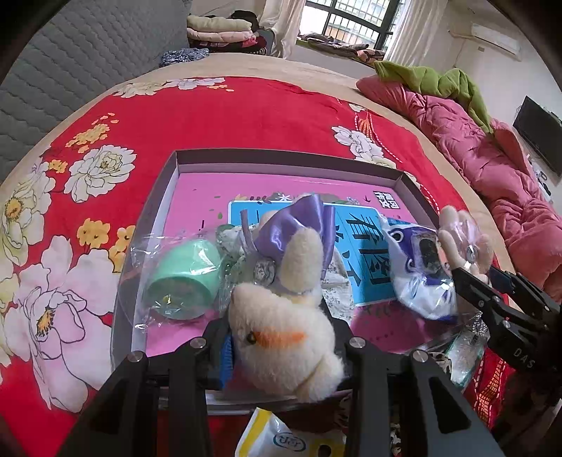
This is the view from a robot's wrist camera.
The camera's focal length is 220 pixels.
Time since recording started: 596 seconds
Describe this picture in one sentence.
A black gripper hovers over an open box holding a plush toy with a purple ribbon and some wrapped items, set on a red floral cloth on a bed.
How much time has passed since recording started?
596 seconds
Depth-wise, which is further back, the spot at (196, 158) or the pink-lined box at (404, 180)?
the pink-lined box at (404, 180)
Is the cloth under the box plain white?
No, it is red with a floral pattern.
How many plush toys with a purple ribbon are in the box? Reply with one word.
One
